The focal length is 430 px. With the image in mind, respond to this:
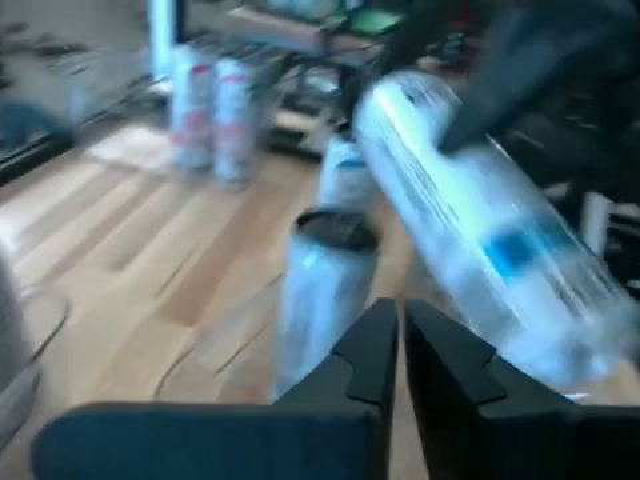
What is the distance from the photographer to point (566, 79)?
16.0 centimetres

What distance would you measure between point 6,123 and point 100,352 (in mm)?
408

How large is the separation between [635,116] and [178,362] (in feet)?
1.158

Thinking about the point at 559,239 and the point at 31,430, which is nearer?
the point at 559,239

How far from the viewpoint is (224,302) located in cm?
42.4

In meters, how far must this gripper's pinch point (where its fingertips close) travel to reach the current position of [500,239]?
0.063

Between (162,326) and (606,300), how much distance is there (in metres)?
0.349

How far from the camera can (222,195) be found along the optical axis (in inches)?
22.74

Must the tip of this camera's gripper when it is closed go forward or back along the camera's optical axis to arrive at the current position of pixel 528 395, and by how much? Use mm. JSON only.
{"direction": "back", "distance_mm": 50}

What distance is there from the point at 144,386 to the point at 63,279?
0.146m

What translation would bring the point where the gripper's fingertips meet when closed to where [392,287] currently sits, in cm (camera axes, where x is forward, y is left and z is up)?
(37.1, -6.0, -3.3)

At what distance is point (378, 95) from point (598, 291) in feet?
0.419

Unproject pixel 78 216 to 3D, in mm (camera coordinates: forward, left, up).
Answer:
(493, 259, 25)

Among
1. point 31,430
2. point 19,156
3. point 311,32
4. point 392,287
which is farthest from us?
point 311,32

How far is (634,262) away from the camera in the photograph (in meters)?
0.663

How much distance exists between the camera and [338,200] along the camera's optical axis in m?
0.419

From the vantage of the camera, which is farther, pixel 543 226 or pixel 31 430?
pixel 31 430

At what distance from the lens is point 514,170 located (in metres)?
0.167

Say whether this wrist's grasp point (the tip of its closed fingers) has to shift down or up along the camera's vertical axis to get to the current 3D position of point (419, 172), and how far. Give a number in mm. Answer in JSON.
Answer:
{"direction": "up", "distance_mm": 48}

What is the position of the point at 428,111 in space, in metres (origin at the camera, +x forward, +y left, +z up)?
(0.190, -0.049, 0.058)

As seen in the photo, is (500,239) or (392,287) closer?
(500,239)

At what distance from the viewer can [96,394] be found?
1.086ft

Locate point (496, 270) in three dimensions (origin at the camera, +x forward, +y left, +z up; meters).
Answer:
(0.146, -0.062, -0.010)

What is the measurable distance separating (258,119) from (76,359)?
34.5cm

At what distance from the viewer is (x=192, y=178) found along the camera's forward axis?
0.597 metres

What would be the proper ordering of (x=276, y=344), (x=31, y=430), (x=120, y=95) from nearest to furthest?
(x=31, y=430) < (x=276, y=344) < (x=120, y=95)

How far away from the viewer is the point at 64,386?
0.333 m
